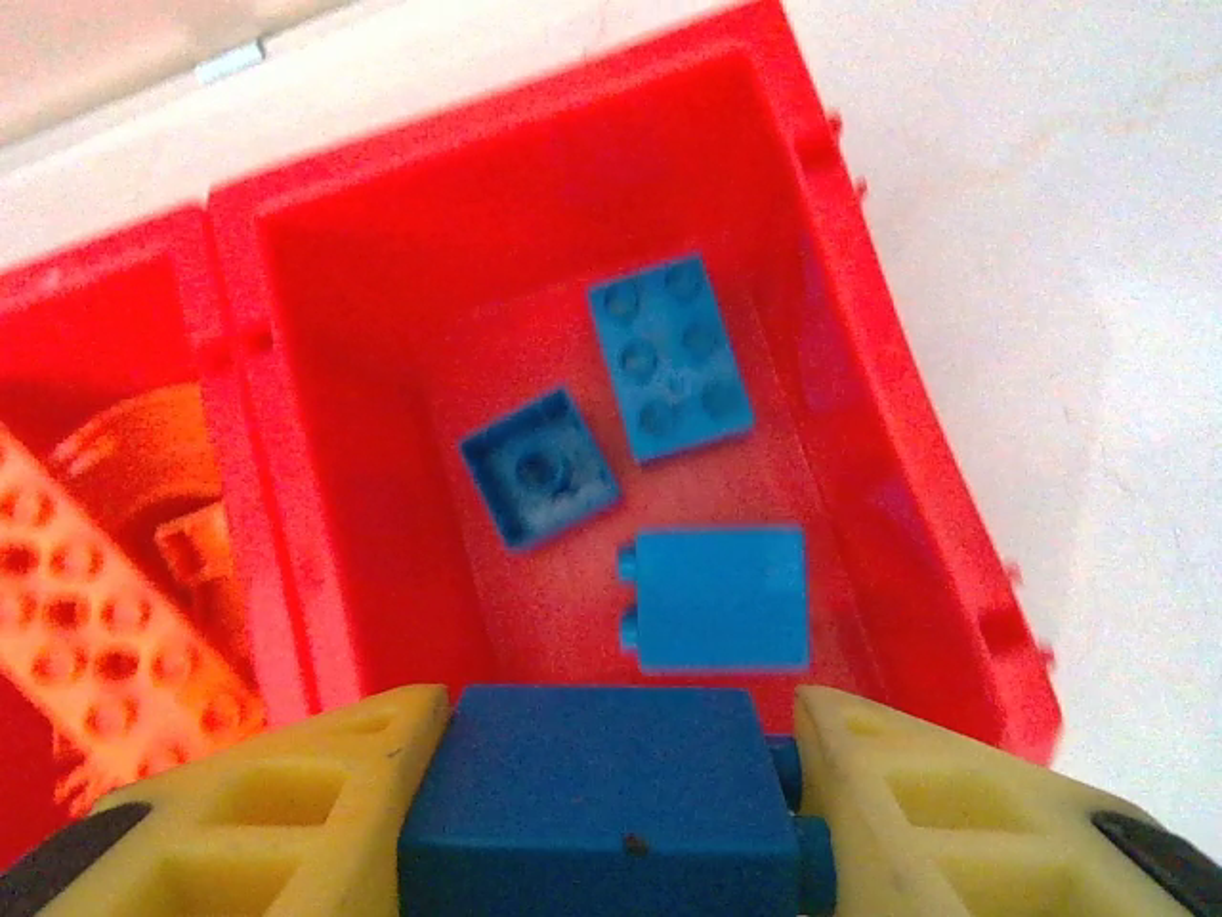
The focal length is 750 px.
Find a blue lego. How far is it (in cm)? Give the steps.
Position in the image: (680, 392)
Edges: (643, 272), (696, 446)
Size in pixels = sqrt((696 - 643)**2 + (446 - 272)**2) = 182 px
Actual size ~ 4.7 cm
Distance = focal length * actual size / size in pixels = 750 * 4.7 / 182 = 19.4 cm
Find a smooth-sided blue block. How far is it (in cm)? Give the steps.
Position in the image: (566, 801)
Edges: (413, 801), (783, 801)
Size in pixels = 783 - 413 = 370 px
Actual size ~ 3.5 cm
Distance = focal length * actual size / size in pixels = 750 * 3.5 / 370 = 7.1 cm
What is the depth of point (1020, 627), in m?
0.12
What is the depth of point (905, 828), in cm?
6.1
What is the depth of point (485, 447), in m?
0.19
